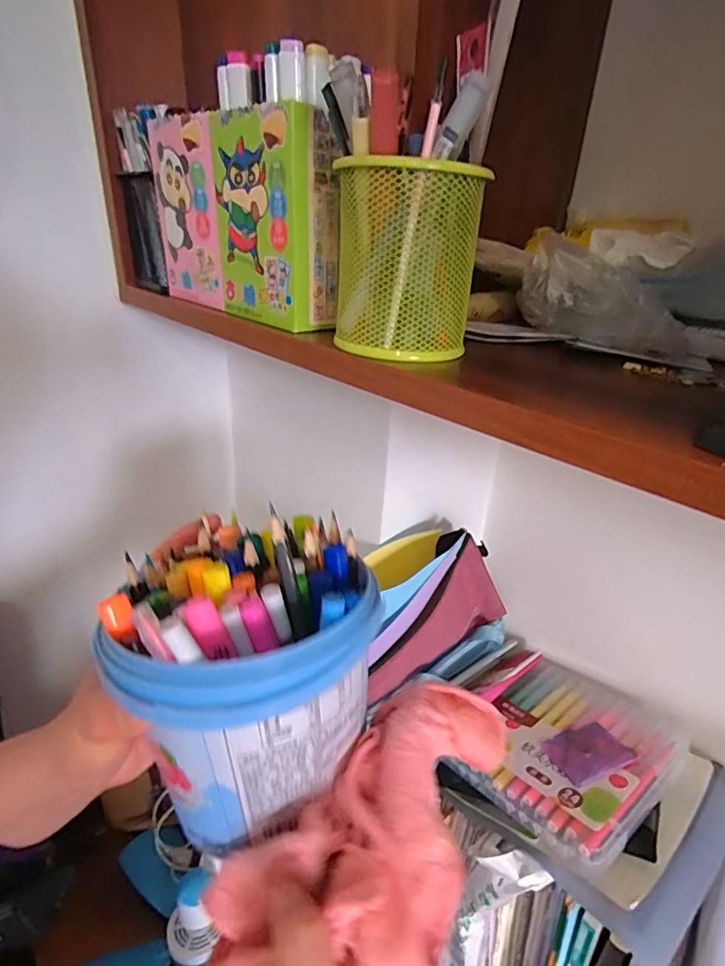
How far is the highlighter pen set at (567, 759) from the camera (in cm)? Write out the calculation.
Endpoints: (465, 683), (662, 794)
Actual size: about 22.9 cm
Size in the image = sqrt((662 - 465)^2 + (794 - 683)^2) = 226 px
Focal length: about 520 px
Distance = focal length * actual size / size in the image = 520 * 22.9 / 226 = 52.7 cm
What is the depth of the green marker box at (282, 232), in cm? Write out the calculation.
Endpoints: (271, 105), (288, 333)
Actual size: about 15.8 cm
Size in the image = sqrt((288 - 271)^2 + (333 - 105)^2) = 229 px
Distance = focal length * actual size / size in the image = 520 * 15.8 / 229 = 35.9 cm
